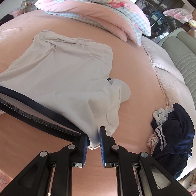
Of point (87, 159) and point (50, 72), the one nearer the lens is point (87, 159).
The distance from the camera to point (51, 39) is 300 mm.
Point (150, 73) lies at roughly 468 mm from the camera.
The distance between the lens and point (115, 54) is 409 mm.
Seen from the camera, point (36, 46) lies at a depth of 256 mm.
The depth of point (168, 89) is 412 mm.
